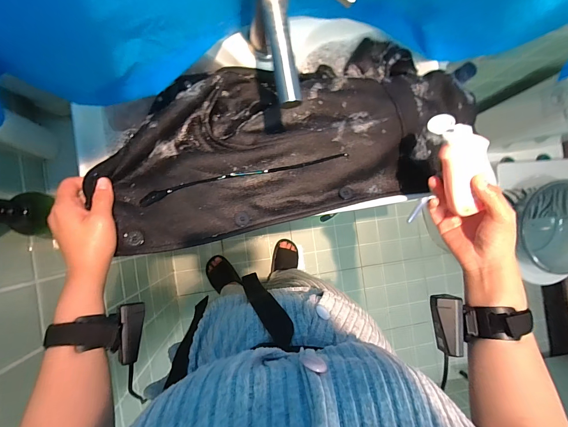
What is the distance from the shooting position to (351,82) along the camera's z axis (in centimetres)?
46.9

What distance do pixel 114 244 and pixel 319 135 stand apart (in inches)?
12.10

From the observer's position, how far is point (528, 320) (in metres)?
0.33

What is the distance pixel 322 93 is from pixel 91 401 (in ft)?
1.56

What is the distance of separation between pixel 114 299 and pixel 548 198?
1358mm

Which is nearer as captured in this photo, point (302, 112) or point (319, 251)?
point (302, 112)

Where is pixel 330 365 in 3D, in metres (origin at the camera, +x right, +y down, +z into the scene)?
(0.039, 0.127, 0.247)

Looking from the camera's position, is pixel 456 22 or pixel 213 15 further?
pixel 456 22

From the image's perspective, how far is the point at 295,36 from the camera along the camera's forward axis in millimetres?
486

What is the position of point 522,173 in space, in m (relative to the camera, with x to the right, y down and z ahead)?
(0.812, -0.136, 1.002)

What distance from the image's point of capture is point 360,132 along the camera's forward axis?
43.3 centimetres

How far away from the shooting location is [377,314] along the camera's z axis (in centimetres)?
137.9

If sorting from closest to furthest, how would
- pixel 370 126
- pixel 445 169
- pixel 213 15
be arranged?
pixel 445 169, pixel 213 15, pixel 370 126

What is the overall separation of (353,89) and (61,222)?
0.43 metres

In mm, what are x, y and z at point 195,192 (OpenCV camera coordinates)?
(-122, -29, 422)

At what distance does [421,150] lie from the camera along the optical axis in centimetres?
45.3

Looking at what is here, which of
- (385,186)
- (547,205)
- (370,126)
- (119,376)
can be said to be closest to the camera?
(370,126)

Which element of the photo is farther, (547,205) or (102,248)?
(547,205)

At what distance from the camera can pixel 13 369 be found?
403 millimetres

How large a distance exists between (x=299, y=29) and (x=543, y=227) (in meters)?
1.06

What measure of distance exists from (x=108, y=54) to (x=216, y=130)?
0.17 metres

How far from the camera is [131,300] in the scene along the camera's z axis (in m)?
0.84

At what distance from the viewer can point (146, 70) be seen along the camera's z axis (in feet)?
1.20
